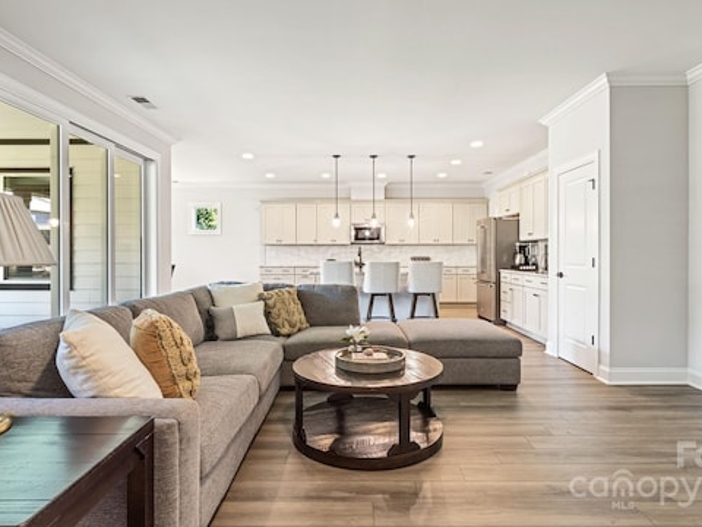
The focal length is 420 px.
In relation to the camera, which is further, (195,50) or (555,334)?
(555,334)

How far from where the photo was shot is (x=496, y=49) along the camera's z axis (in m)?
3.02

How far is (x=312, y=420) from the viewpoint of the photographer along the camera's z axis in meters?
2.81

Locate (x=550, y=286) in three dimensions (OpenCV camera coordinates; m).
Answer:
(2.16, 0.24, 4.53)

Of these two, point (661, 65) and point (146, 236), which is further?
point (146, 236)

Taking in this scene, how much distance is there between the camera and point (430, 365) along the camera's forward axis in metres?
2.63

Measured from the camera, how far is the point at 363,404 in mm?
3104

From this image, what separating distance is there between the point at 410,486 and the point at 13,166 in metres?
3.69

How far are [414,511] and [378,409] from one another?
1165mm

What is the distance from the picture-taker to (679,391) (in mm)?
3349

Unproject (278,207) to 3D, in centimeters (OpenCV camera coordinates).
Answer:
(-141, -110, 832)

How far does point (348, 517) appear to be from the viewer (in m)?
1.81

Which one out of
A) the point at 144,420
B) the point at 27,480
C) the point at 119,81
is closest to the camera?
the point at 27,480

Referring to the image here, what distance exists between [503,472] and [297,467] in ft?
3.50

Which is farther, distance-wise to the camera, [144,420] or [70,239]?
[70,239]

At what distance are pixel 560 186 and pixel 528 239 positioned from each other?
76.6 inches

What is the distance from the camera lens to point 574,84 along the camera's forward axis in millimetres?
3660

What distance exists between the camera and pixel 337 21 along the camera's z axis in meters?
2.68

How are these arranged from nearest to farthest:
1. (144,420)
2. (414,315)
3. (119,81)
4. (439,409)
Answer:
(144,420) < (439,409) < (119,81) < (414,315)

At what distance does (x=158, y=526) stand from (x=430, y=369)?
63.3 inches

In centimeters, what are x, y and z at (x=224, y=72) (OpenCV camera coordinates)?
(-102, -154, 344)

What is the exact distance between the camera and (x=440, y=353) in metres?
3.44

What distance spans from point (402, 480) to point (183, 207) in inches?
307
